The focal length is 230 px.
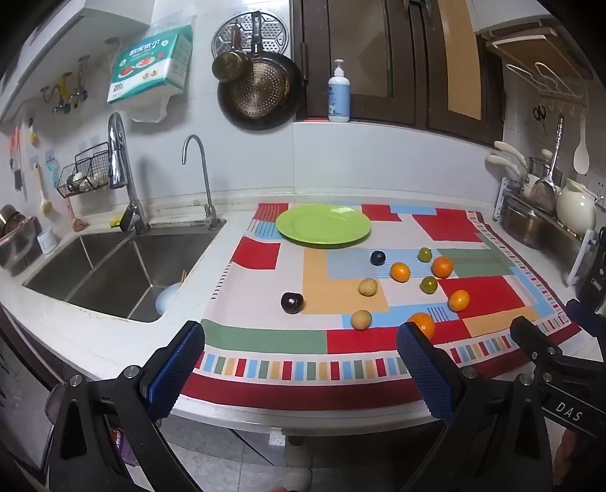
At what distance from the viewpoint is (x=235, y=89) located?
448 mm

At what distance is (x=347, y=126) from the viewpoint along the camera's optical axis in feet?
1.75

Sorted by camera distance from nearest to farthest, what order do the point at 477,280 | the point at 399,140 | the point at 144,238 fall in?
the point at 477,280, the point at 399,140, the point at 144,238

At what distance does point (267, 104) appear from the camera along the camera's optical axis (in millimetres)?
475

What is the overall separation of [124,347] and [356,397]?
309mm

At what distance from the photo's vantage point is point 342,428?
7.00 inches

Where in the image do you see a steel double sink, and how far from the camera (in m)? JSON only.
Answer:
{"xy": [113, 272], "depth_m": 0.513}

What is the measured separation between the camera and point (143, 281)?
2.098ft

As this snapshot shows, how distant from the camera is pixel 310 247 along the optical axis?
1.527ft

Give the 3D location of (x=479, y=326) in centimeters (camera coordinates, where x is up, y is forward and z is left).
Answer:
(-10.4, 26.1, -27.0)

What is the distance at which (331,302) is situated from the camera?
329 mm

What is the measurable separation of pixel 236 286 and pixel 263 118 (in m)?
0.42

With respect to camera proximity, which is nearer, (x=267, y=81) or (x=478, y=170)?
(x=267, y=81)

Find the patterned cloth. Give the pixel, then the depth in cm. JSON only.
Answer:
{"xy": [382, 302], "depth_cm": 32.5}

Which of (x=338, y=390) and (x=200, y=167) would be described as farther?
(x=200, y=167)

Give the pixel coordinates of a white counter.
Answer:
(94, 333)

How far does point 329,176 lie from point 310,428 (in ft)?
1.92

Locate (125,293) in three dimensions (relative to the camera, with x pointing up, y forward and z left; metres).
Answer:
(-0.111, 0.560, 0.535)

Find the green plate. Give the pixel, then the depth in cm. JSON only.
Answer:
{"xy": [323, 226], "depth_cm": 53.6}

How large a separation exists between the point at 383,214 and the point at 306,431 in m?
0.56

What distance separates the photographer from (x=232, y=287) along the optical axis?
1.163ft
